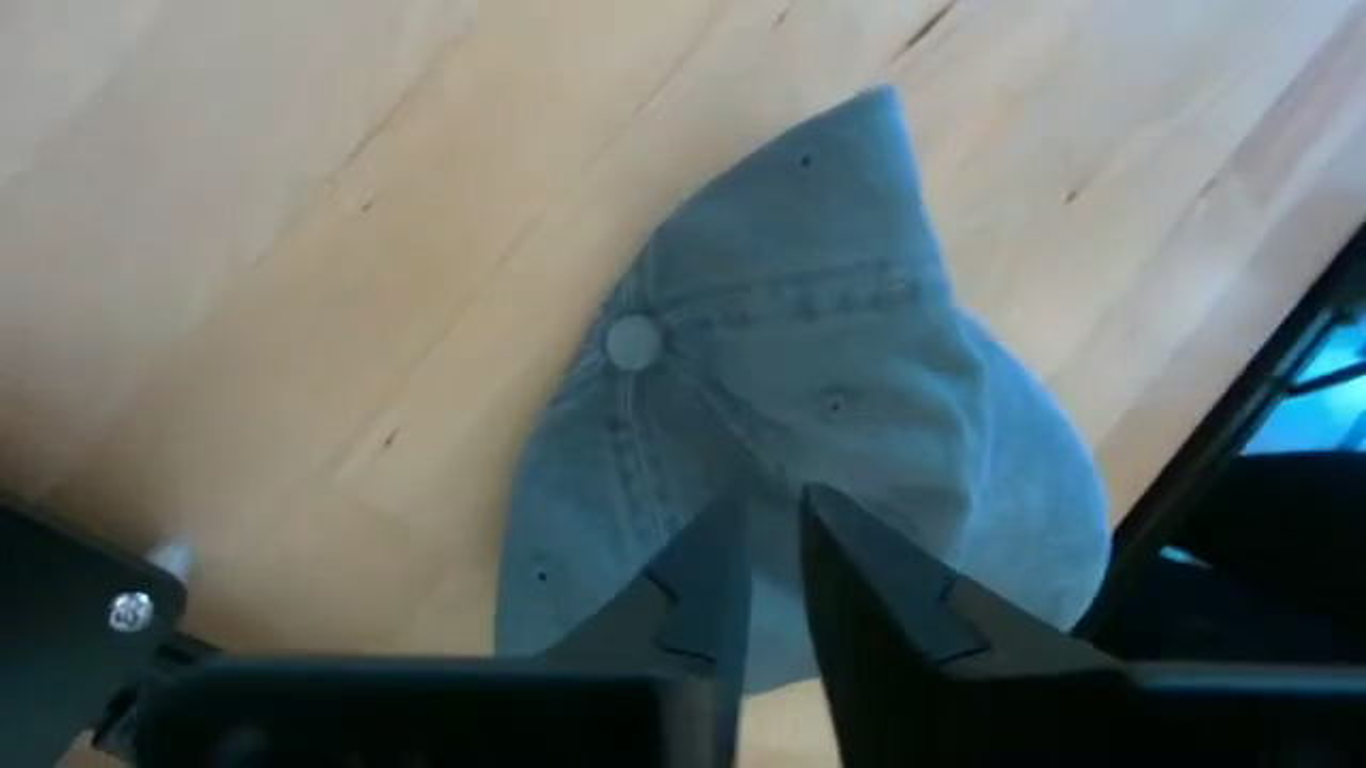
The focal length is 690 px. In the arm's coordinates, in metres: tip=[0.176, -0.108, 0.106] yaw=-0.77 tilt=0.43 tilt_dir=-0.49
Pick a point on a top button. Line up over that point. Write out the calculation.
Top button: at (632, 333)
Where the gripper would land: (604, 398)
Offset right in the image: about 0.007 m
Offset up in the image: about 0.017 m
Image right, in the arm's axes = (cos(yaw), sin(yaw)) = (cos(-0.77), sin(-0.77)) = (0.718, -0.696)
Image up, in the arm's axes = (-sin(yaw), cos(yaw)) = (0.696, 0.718)
Move = offset right * image right + offset up * image up = 0.007 * (0.718, -0.696) + 0.017 * (0.696, 0.718) = (0.017, 0.007) m
Goal = tip + move = (0.176, -0.108) + (0.017, 0.007) = (0.193, -0.101) m
Distance to move = sqrt(0.017^2 + 0.007^2) = 0.018 m
Lined up before the move (within 0.02 m)? 0.018 < 0.02, so yes
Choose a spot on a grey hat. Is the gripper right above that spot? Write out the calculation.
Grey hat: at (784, 365)
Where the gripper would land: (604, 398)
Offset right in the image: about 0.045 m
Offset up in the image: about 0.008 m
Image right, in the arm's axes = (cos(yaw), sin(yaw)) = (cos(-0.77), sin(-0.77)) = (0.718, -0.696)
Image up, in the arm's axes = (-sin(yaw), cos(yaw)) = (0.696, 0.718)
Move = offset right * image right + offset up * image up = 0.045 * (0.718, -0.696) + 0.008 * (0.696, 0.718) = (0.038, -0.026) m
Goal = tip + move = (0.176, -0.108) + (0.038, -0.026) = (0.214, -0.134) m
Distance to move = sqrt(0.038^2 + (-0.026)^2) = 0.046 m
Lined up (within 0.02 m)? 0.046 >= 0.02, so no
